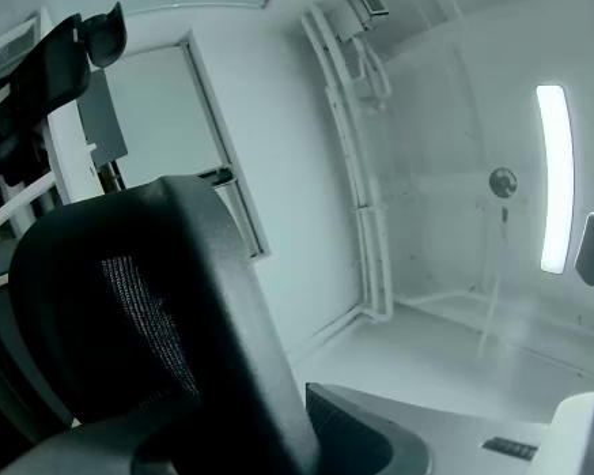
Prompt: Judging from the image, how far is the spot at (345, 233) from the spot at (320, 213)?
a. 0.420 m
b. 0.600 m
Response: a.

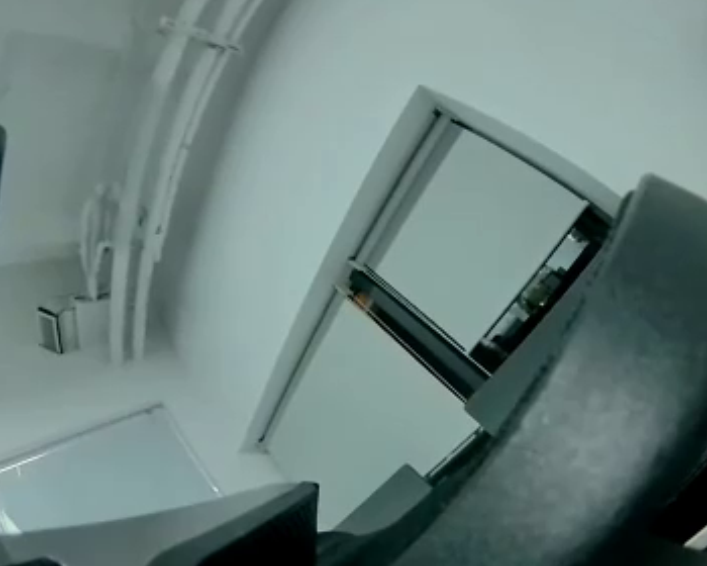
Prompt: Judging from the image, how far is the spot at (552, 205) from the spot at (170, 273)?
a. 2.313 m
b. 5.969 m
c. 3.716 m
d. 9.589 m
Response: a.

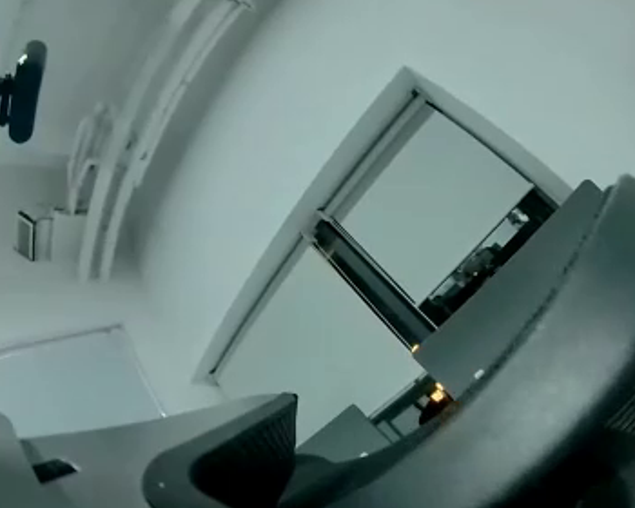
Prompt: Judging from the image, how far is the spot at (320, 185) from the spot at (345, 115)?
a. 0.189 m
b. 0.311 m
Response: b.

